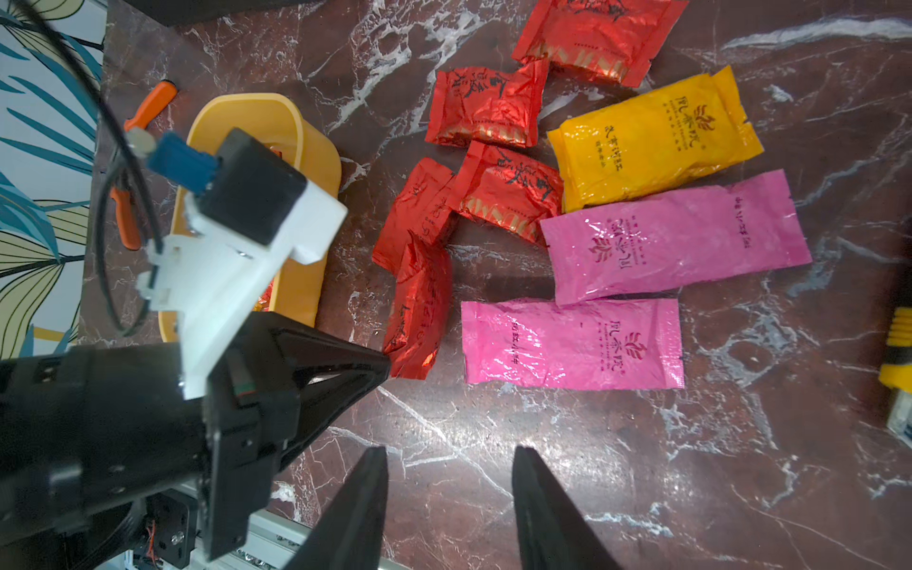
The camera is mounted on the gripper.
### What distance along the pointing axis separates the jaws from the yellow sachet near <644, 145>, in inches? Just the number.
5.8

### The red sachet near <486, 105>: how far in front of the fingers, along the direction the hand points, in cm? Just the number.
20.7

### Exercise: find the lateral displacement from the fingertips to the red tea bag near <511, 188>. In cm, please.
right 4.5

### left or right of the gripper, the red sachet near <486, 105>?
right

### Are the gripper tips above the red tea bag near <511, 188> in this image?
no

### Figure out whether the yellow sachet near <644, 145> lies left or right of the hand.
right

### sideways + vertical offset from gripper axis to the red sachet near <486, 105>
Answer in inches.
right 1.0; up 3.5

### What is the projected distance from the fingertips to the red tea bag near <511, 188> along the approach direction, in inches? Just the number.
7.0

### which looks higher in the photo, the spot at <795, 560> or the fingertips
the fingertips

